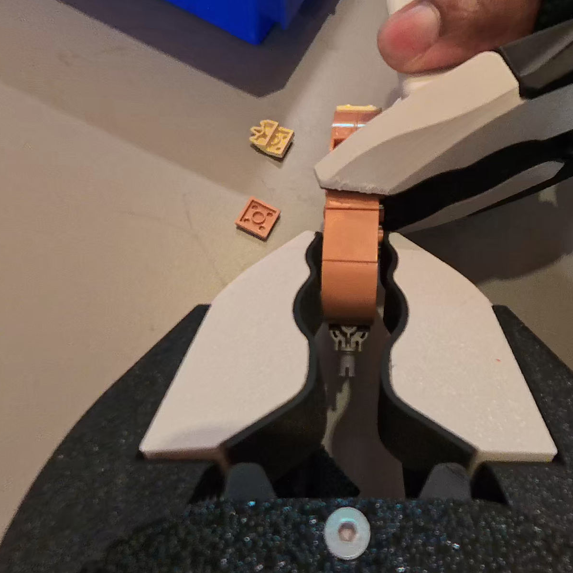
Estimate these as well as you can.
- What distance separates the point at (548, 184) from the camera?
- About 5.9 in.
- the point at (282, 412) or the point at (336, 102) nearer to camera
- The point at (282, 412).
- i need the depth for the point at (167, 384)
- The point at (167, 384) sits about 3.1 in away.
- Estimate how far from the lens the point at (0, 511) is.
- Approximately 6.4 in.
